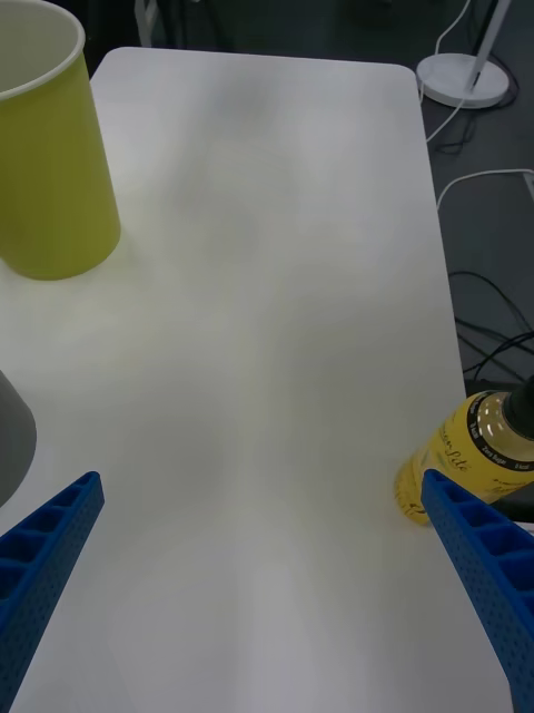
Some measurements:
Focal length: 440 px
The z-distance from the camera to pixel <48, 159> is 417 mm.
Going straight from pixel <101, 260> to pixel <37, 433> covers 238 mm.
Pixel <247, 491> sits 416 mm from the camera.
The scene depth at pixel <37, 433> is 442 mm.
The z-distance from the camera to pixel <269, 290> is 546 mm.
From the lens, pixel <299, 548> is about 389 mm away.
The distance separating pixel <247, 491> and pixel <257, 555> is roughly 57 mm.
